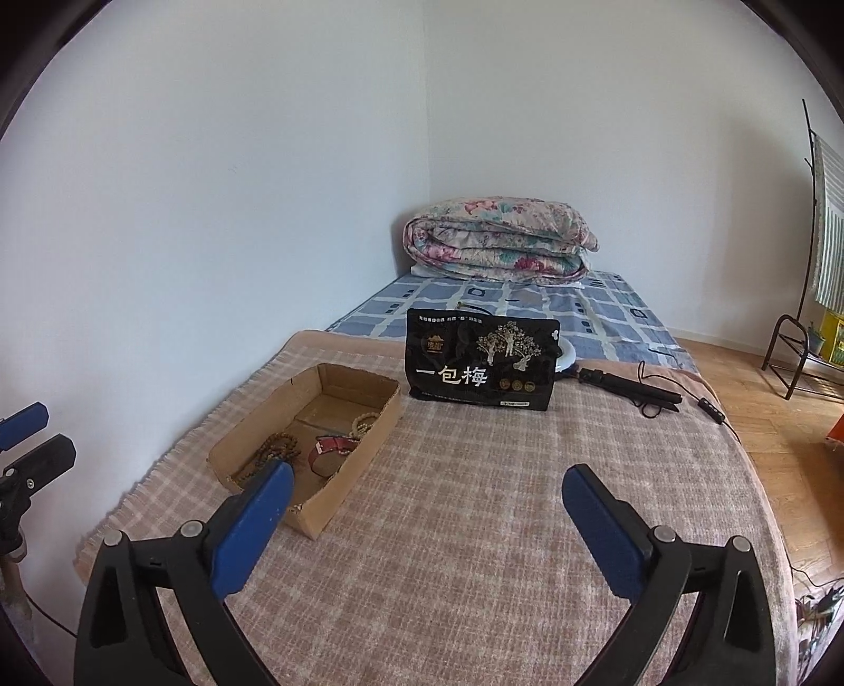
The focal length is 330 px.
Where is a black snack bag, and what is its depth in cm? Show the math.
Pixel: (483, 363)
Opposite edges: (405, 349), (557, 365)
Size in the image = √((557 − 405)² + (365 − 349)²) = 153 px
True size ≈ 23.9 cm
Distance from the camera = focal length × true size ÷ size in the image = 330 × 23.9 ÷ 153 = 51.5 cm
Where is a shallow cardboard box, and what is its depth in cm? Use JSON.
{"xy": [337, 491], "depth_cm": 33.9}
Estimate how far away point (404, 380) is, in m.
0.596
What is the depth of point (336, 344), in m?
0.724
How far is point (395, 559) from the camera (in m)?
0.297
